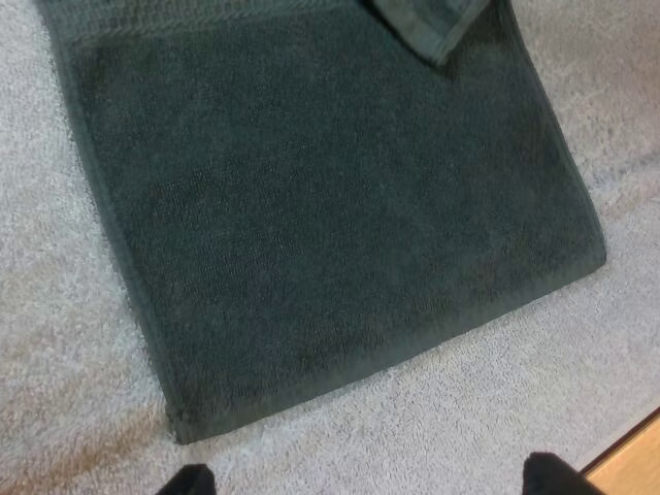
measured depth of the spot at (270, 260):
35.5 cm
measured depth of the spot at (611, 97):
47.1 cm
measured depth of the spot at (396, 252):
38.3 cm
measured depth of the spot at (347, 216):
37.6 cm
measured depth of the spot at (61, 45):
34.1 cm
measured depth of the spot at (304, 69):
38.4 cm
distance camera to the spot at (29, 183):
32.4 cm
